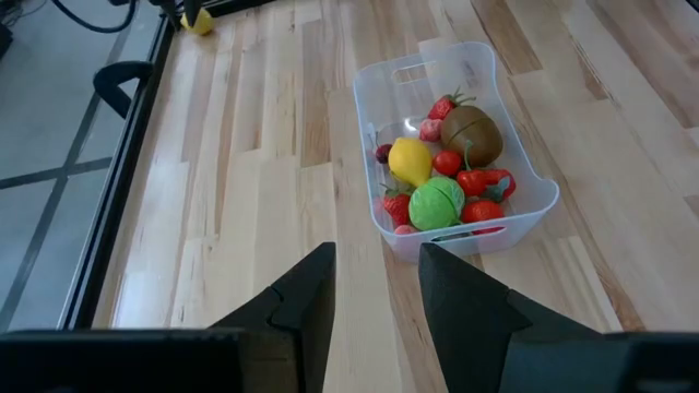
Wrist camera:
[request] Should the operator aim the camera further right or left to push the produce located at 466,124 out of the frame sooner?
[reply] Left.
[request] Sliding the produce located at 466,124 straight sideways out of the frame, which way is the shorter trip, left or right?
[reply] Right.
